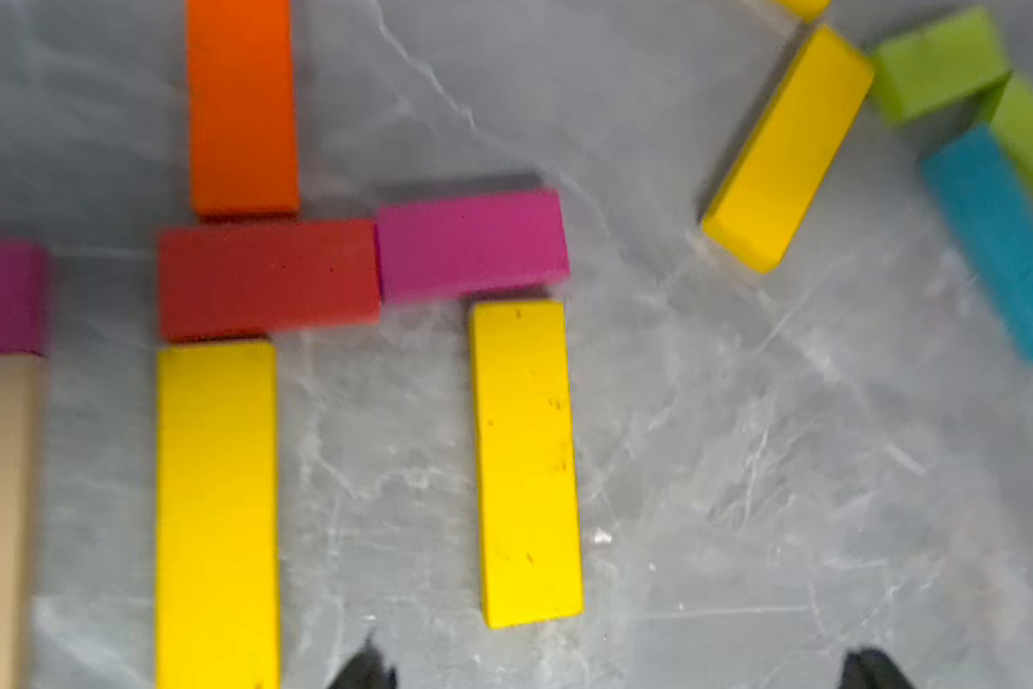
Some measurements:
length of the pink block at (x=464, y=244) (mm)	58
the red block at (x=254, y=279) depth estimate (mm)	236
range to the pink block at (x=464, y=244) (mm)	258
